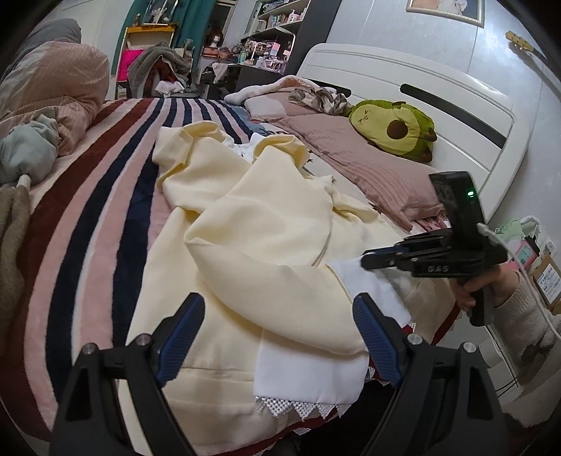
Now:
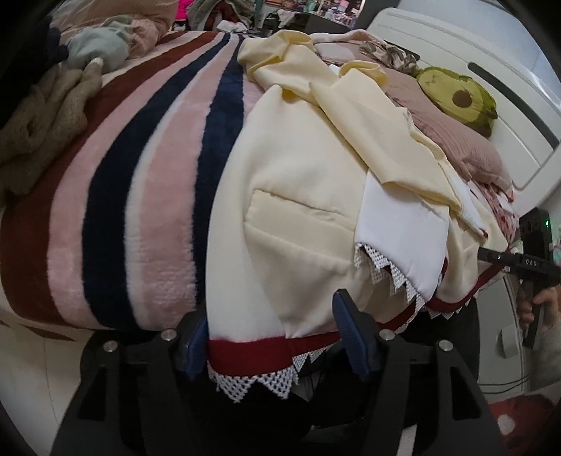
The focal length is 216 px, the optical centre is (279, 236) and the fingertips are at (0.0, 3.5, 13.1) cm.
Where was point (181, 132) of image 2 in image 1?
[94, 306]
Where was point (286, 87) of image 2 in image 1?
[188, 208]
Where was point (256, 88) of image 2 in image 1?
[164, 205]
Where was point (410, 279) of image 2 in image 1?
[322, 402]
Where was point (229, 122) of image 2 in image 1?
[131, 281]
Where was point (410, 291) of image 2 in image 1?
[325, 409]
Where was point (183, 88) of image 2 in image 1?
[96, 222]
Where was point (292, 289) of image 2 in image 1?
[204, 429]
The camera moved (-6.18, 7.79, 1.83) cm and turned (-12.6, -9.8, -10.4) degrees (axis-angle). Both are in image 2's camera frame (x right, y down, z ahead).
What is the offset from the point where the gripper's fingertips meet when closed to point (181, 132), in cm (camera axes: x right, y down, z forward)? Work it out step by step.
Same point in image 1: (94, 306)
Lens distortion: too large to triangulate
Depth by eye ~ 13.7 cm
Right of the camera ~ -7.5 cm
Down from the camera ~ -7.9 cm
Offset = (right, down, depth) - fingertips = (-7.5, -7.9, 13.7) - (0.0, 3.5, 13.1) = (-7.5, -11.4, 0.6) cm
Between the fingers? no
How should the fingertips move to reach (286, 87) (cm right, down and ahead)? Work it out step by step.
Same point in image 1: (188, 208)
Lens distortion: too large to triangulate
Depth by eye ~ 20.7 cm
Right of the camera ~ 0.8 cm
Down from the camera ~ -17.3 cm
Offset = (right, down, depth) - fingertips = (0.8, -17.3, 20.7) - (0.0, 3.5, 13.1) = (0.8, -20.8, 7.6) cm
Between the fingers? no
